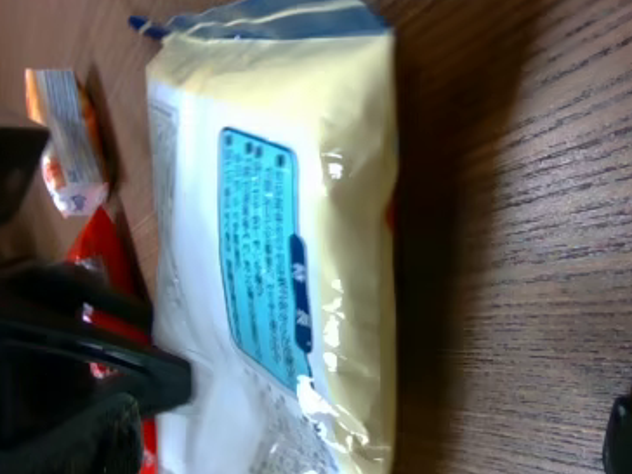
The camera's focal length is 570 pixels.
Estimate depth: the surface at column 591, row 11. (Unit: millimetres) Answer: ~84 millimetres
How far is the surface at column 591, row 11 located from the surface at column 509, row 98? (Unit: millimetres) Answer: ~21 millimetres
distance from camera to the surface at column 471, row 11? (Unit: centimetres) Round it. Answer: ~10 centimetres
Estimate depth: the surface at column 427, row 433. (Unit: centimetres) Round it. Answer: ~14 centimetres
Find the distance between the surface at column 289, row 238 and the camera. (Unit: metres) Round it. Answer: ~0.13 metres
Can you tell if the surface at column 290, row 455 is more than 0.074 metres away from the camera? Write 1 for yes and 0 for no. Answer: 1
